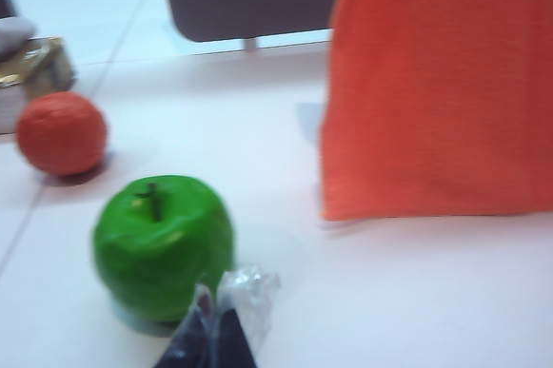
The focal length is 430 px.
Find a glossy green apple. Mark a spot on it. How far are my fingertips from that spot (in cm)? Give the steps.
Where the fingertips would meet: pixel (214, 313), depth ≈ 9.5 cm
Glossy green apple: pixel (163, 244), depth ≈ 21.6 cm
Forward = object depth − fingertip depth = 21.6 − 9.5 = 12.1 cm
Right of the fingertips ≈ -3.7 cm
Down from the fingertips ≈ 1.4 cm
Straight-line distance = √(forward² + right² + down²) = √(12.1² + (-3.7)² + 1.4²) = 12.7 cm
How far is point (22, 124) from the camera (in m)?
0.348
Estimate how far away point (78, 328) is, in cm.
25.5
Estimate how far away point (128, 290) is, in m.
0.220
